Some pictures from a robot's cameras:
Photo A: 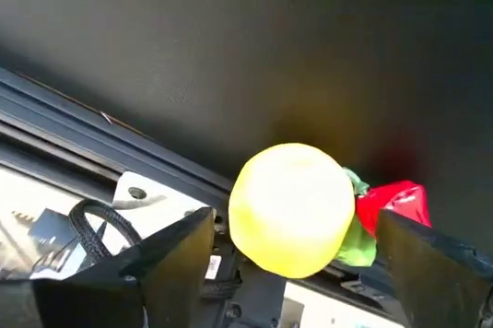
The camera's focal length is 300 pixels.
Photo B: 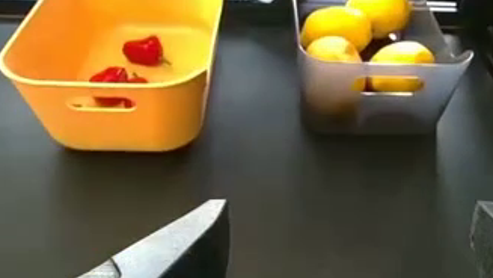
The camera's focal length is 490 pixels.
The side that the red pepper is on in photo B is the left.
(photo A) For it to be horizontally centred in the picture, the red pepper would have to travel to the left.
